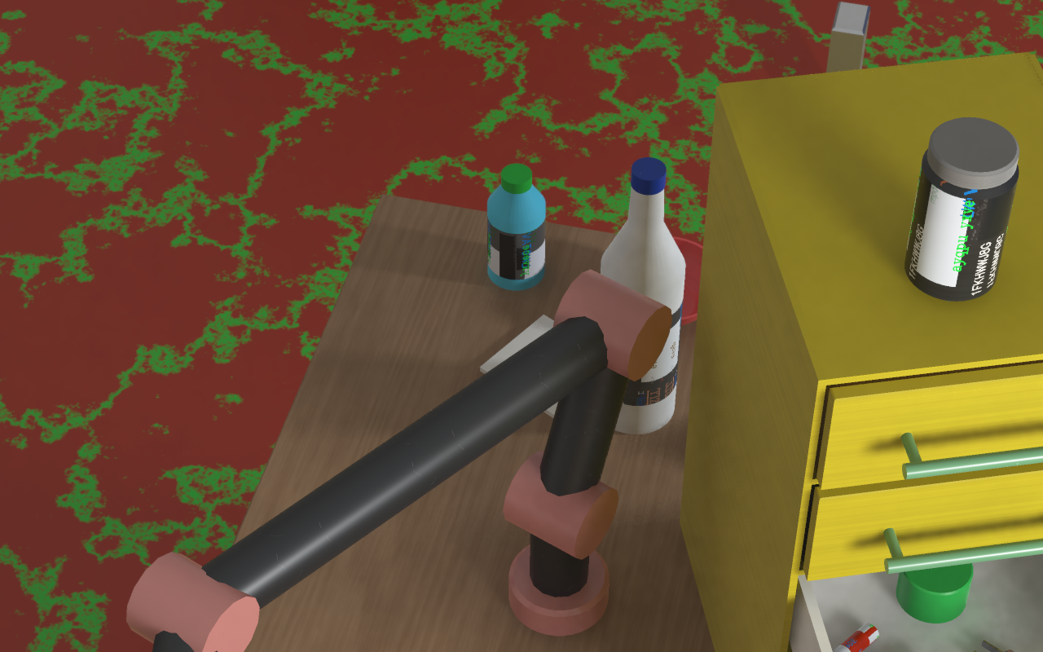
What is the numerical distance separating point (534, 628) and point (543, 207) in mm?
454

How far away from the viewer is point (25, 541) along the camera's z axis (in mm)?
3107

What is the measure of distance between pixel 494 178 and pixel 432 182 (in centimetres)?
9.7

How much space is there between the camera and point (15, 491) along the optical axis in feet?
10.40

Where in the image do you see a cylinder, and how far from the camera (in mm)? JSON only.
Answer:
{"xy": [935, 592], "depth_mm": 1731}

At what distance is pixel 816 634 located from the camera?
1.66m

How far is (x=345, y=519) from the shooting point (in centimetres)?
174.2

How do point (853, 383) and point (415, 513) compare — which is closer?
point (853, 383)

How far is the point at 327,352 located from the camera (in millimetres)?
2245

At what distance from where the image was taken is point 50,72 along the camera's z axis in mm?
3797

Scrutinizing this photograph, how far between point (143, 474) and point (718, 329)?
1536mm

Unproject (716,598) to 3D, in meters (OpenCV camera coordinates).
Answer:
(0.166, 0.232, 1.963)

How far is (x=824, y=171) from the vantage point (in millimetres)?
1666

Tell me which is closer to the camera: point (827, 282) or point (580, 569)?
point (827, 282)

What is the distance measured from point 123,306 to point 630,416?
144.4cm

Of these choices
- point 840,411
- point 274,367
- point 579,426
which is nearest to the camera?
point 840,411

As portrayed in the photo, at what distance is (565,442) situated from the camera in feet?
6.22

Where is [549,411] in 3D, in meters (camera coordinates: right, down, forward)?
(0.027, 0.081, 2.185)
